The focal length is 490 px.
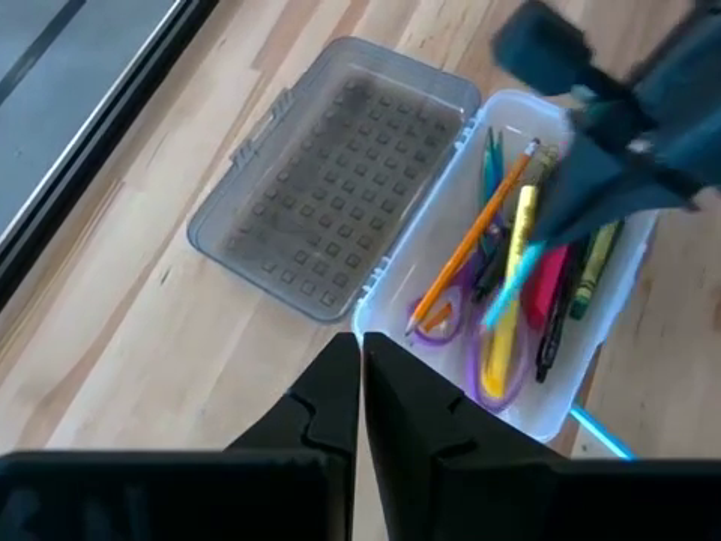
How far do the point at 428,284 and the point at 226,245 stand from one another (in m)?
0.15

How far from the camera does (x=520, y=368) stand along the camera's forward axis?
1.042 ft

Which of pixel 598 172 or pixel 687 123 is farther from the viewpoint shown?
pixel 598 172

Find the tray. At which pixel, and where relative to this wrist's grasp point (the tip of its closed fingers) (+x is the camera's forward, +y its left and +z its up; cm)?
(574, 346), offset (21.7, -13.7, -2.9)

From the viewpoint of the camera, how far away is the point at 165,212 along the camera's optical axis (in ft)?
1.25

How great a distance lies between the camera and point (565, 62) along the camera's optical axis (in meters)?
0.24

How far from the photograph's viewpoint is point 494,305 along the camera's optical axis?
315 millimetres

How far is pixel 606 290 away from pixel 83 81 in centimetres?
184.0

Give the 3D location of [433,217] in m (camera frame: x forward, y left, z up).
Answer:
(0.366, -0.053, 0.039)

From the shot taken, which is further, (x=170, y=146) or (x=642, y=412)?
(x=170, y=146)

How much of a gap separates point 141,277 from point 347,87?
233 millimetres

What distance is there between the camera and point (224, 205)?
0.38m

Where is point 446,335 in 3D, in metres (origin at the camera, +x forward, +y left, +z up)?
(0.317, -0.055, -0.042)

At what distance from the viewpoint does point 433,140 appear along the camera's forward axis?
393 millimetres

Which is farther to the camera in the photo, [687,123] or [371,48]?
[371,48]

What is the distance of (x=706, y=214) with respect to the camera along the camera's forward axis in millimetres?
359

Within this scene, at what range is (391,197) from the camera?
37.5 cm

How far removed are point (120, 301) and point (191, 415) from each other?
0.11m
